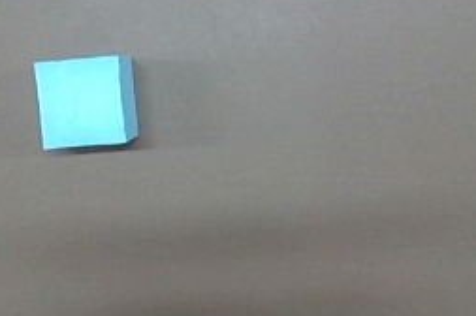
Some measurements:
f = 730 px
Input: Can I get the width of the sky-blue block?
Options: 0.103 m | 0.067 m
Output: 0.067 m
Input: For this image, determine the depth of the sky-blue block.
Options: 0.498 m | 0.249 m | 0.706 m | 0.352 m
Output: 0.498 m
